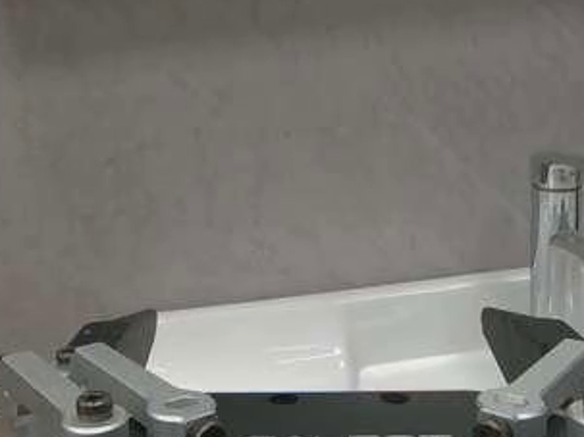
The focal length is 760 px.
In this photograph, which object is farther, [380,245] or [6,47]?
[380,245]

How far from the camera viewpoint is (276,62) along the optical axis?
66.8 centimetres

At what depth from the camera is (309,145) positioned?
0.689 m

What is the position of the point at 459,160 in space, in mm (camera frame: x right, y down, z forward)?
(156, -55, 708)

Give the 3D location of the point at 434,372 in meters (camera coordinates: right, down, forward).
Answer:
(0.128, 0.137, 0.696)

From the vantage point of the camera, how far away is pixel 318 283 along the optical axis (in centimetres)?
72.0

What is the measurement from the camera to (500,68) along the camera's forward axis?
692mm

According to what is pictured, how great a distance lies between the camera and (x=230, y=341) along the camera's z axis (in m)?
0.684

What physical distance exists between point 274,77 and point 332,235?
156mm

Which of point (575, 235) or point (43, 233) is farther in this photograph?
point (43, 233)

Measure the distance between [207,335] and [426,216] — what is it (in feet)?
0.755

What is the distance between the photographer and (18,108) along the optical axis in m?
0.654

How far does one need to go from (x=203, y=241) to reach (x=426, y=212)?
210 millimetres

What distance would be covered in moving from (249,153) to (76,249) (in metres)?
0.179

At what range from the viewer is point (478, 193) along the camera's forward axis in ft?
2.353

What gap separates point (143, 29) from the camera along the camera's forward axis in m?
0.650

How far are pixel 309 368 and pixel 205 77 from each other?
27.2cm

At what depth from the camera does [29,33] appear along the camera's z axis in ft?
2.102

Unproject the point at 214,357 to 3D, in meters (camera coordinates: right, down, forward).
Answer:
(-0.068, 0.120, 0.677)

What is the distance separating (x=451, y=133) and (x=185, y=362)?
31.6 cm
